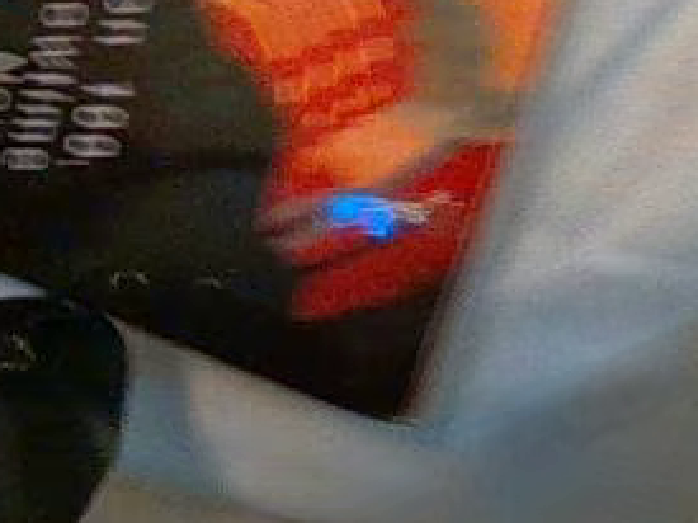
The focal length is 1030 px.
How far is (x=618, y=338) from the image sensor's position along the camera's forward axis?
0.342ft

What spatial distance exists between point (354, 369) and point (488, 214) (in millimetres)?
19

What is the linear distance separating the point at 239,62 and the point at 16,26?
0.021 metres

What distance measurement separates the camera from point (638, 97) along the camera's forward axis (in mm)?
97

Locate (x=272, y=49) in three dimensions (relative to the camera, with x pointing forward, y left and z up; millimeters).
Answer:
(90, 7, 19)

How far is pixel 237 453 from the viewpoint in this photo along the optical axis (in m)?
0.112

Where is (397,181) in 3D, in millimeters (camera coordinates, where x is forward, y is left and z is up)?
(89, -4, 7)

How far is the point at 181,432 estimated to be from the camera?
0.112 meters

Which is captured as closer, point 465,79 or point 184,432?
point 465,79

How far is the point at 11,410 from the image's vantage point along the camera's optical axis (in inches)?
3.08

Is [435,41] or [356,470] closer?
[435,41]

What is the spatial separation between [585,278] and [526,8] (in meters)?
0.030

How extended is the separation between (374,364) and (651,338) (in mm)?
30

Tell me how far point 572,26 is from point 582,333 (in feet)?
0.101

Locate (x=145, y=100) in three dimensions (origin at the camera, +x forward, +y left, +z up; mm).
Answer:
(94, 19, 15)

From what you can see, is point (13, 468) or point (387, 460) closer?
point (13, 468)

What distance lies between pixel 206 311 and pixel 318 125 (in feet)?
0.066

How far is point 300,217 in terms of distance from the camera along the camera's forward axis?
92 millimetres

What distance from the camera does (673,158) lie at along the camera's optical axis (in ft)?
0.324

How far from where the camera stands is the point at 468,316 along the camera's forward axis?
0.333ft

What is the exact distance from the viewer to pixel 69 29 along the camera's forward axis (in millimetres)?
94
